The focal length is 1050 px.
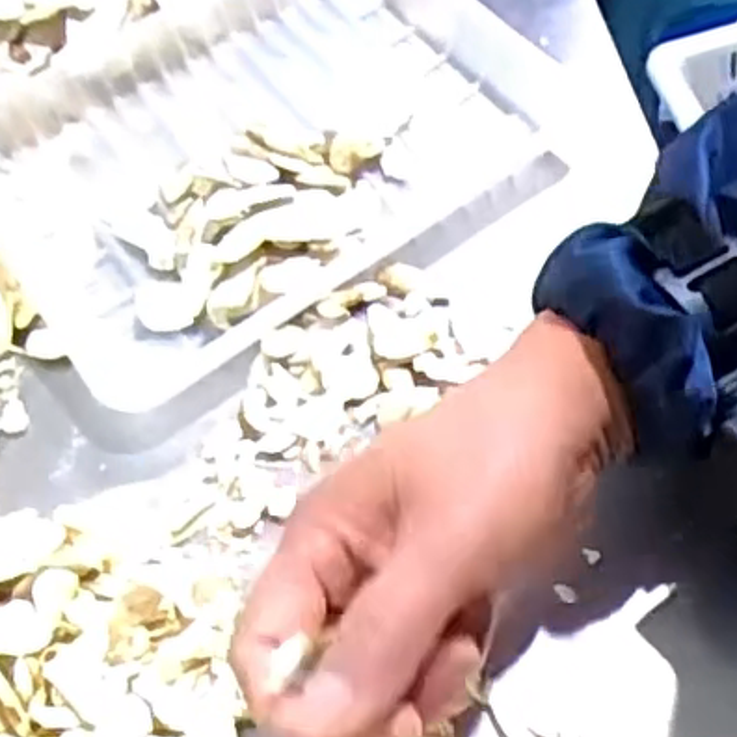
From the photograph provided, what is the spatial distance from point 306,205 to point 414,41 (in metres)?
0.140

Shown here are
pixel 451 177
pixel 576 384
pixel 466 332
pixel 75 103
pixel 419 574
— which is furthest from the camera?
pixel 75 103

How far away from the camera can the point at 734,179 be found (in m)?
0.338

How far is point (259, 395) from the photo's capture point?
44.8 cm

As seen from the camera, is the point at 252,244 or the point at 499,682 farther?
the point at 252,244

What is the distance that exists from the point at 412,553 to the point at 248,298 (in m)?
0.211

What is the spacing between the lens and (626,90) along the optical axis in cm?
50.6

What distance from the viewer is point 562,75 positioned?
51.5cm

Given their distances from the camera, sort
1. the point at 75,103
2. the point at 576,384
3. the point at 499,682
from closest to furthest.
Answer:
the point at 576,384, the point at 499,682, the point at 75,103

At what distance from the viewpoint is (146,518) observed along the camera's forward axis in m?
0.418

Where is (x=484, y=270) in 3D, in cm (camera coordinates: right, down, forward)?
(5.2, -4.4, 46.6)

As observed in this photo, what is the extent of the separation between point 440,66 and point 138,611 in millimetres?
316

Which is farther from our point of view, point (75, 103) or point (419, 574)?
point (75, 103)

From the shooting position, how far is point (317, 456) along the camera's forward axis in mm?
425

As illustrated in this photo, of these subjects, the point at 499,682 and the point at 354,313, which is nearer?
the point at 499,682

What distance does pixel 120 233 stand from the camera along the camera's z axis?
50.0cm

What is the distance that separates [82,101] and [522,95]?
223mm

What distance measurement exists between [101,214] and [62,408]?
0.328ft

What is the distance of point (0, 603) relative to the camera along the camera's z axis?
0.399 m

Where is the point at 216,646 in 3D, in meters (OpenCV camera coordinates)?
(-0.055, 0.101, 0.382)

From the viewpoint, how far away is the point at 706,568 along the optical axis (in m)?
0.377

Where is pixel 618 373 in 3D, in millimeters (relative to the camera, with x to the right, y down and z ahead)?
(76, 1, 314)

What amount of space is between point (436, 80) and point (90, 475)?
0.863ft
